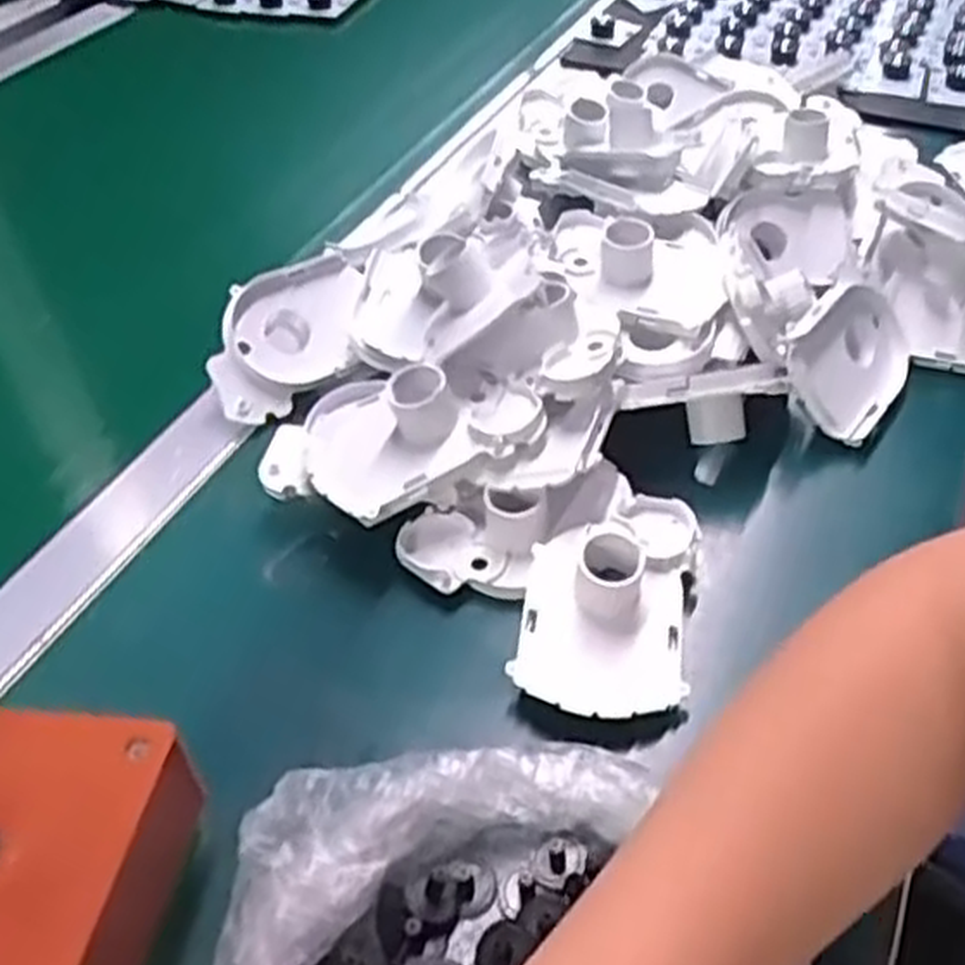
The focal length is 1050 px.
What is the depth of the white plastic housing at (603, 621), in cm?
44.1
